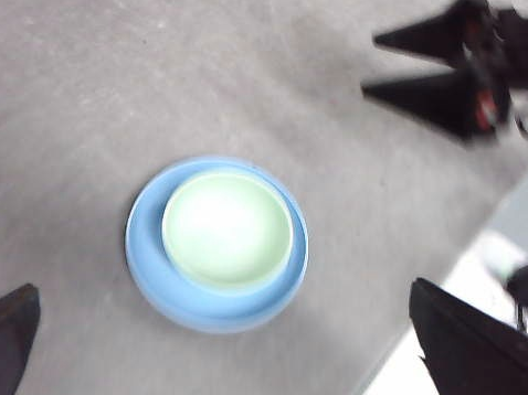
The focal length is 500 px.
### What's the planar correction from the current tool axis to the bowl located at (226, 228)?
Left: 0.1 inches, down: 7.2 inches

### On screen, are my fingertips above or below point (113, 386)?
Above

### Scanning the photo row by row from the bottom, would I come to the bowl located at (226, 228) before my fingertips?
No

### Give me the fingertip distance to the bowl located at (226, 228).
Around 17.3 inches

